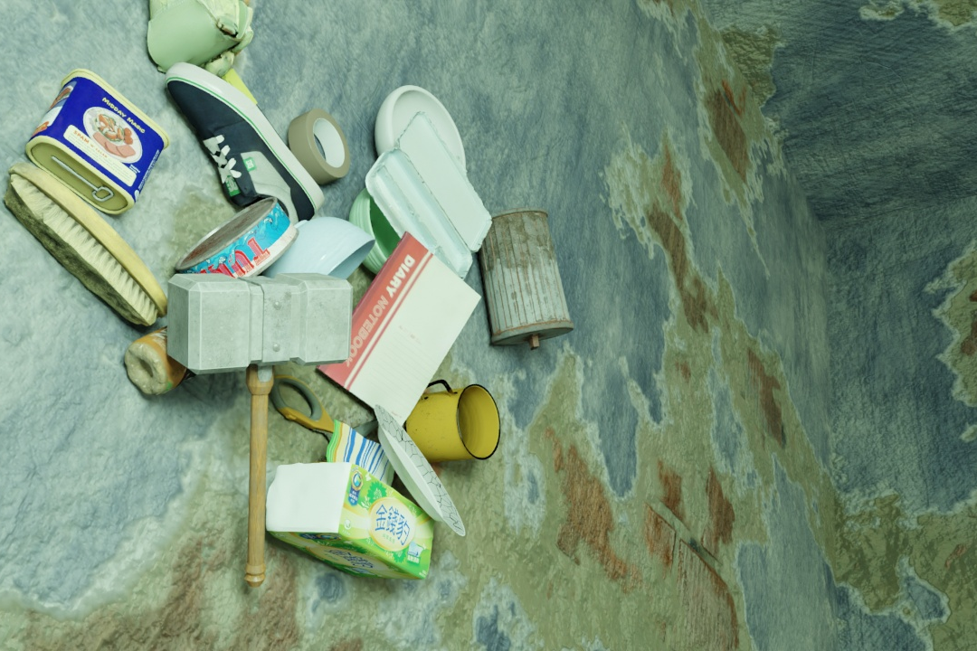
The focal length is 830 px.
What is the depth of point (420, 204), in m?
1.113
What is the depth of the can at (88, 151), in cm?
82.8
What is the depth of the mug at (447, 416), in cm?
112.5
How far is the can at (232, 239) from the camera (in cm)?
88.6
